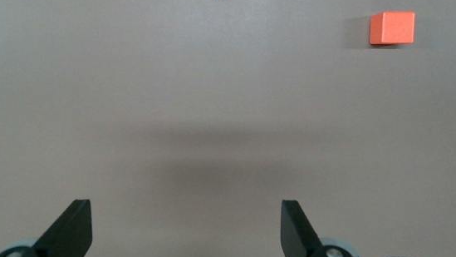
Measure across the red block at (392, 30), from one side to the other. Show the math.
Actual span ≈ 5.2 cm
Edges: (392, 11), (392, 43)
Span in the image = 43 - 11 = 32 px
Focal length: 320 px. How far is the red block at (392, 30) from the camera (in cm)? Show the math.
Depth = focal length * actual span / span in the image = 320 * 5.2 / 32 = 52.0 cm
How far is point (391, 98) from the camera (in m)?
0.566
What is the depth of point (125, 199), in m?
0.616
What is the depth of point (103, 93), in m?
0.601
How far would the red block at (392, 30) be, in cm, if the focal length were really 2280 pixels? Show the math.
Depth = focal length * actual span / span in the image = 2280 * 5.2 / 32 = 370.5 cm
